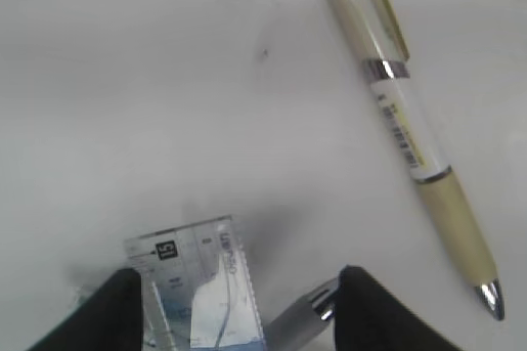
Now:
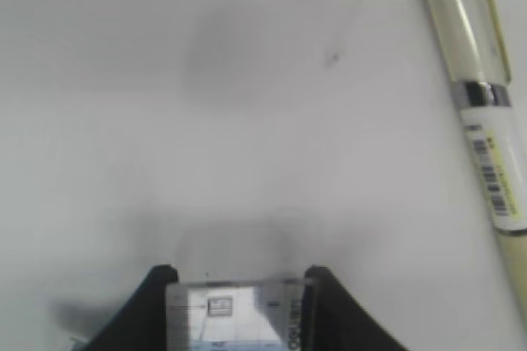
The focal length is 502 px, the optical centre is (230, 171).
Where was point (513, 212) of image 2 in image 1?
[421, 163]
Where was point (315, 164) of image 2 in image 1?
[259, 140]
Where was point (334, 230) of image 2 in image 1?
[280, 193]
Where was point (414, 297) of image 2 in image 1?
[355, 243]
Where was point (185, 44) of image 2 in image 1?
[144, 54]
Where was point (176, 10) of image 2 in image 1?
[134, 28]
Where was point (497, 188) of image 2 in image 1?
[406, 145]
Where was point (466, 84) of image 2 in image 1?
[369, 63]
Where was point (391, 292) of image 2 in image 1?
[334, 240]
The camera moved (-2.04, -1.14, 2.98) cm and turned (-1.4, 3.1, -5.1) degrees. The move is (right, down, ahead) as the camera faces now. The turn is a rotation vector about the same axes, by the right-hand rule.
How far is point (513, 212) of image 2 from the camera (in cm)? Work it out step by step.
In image 1: (421, 163)
Lens distortion: small
Without the rotation = (421, 163) rotated by (1.4, -3.1, 5.1) degrees = (391, 167)
Parallax in x = 391 − 513 = -122 px
Pixels from centre = 391 − 230 = 161 px
Depth = (focal length × move right − pixels from centre × move ahead) / parallax = (502 × (-2.04) − 161 × 2.98) / (-122) = (-1024.08 − 479.78) / (-122) = -1503.86 / (-122) = 12.3 cm
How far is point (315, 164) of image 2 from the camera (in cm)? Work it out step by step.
In image 1: (259, 140)
Lens distortion: small
Without the rotation = (259, 140) rotated by (1.4, -3.1, 5.1) degrees = (235, 129)
Parallax in x = 235 − 315 = -80 px
Pixels from centre = 235 − 230 = 5 px
Depth = (focal length × move right − pixels from centre × move ahead) / parallax = (502 × (-2.04) − 5 × 2.98) / (-80) = (-1024.08 − 14.9) / (-80) = -1038.98 / (-80) = 13.0 cm
